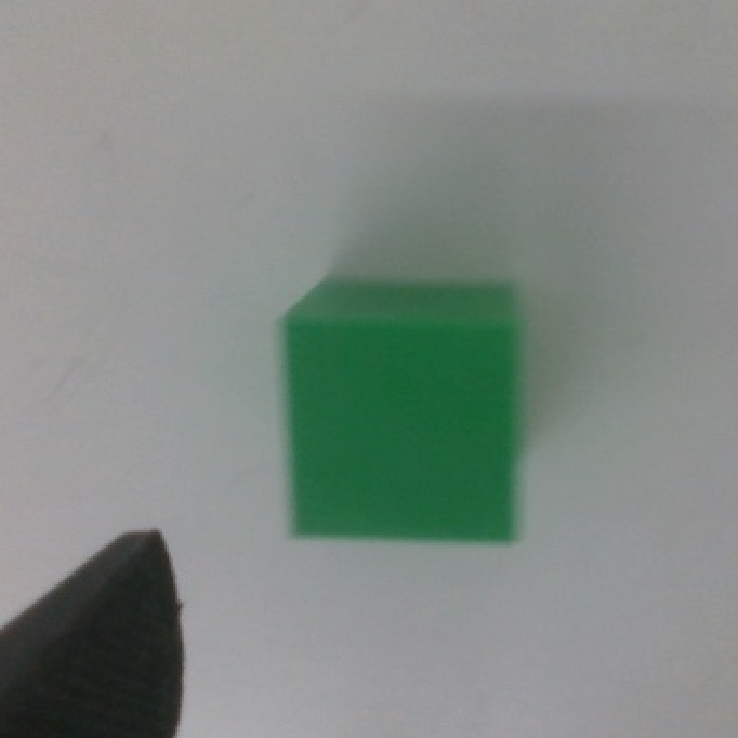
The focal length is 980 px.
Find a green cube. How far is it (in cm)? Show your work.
Location: (405, 412)
Edges: (286, 407), (520, 413)
Size in pixels = sqrt((520 - 286)^2 + (413 - 407)^2) = 234 px
Actual size: about 4.9 cm
Depth = focal length * actual size / size in pixels = 980 * 4.9 / 234 = 20.5 cm
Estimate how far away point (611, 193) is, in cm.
24.1
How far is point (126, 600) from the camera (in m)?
0.102
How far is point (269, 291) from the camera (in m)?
0.250
